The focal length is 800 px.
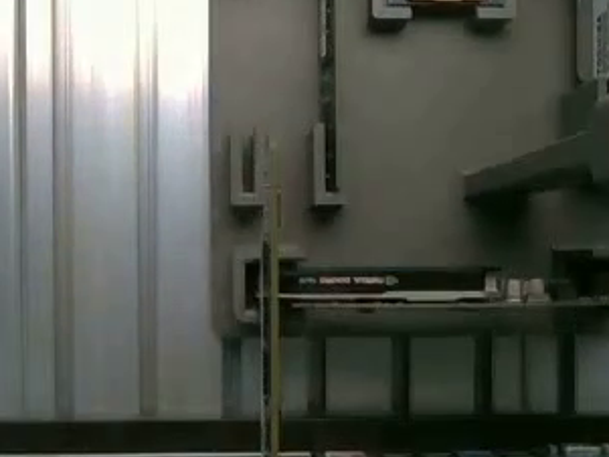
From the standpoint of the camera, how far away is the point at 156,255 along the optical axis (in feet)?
1.20

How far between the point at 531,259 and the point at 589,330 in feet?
0.16

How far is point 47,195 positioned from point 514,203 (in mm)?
216

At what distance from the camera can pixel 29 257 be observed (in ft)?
1.18

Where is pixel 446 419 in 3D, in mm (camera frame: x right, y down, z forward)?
(65, 89, 373)

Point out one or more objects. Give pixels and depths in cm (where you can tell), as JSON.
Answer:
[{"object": "grey parts tray", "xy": [466, 142], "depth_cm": 37.9}, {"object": "ram", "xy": [270, 383]}]

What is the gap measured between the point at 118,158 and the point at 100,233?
0.118 ft

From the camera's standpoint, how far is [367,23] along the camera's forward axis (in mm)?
377

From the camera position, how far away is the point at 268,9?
0.37 m

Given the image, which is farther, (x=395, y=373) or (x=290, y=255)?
(x=395, y=373)

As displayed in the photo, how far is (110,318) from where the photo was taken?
36.2cm

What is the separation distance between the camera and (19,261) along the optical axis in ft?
1.18

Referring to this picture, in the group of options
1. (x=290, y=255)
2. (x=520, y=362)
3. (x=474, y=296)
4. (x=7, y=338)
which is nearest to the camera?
(x=474, y=296)

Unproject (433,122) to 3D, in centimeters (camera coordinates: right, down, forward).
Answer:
(5.8, -4.8, 37.8)

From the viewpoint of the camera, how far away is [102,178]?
14.42 inches

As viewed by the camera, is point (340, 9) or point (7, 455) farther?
point (340, 9)

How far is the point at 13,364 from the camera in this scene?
14.00 inches

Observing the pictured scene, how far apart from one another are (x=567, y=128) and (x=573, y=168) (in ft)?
0.36
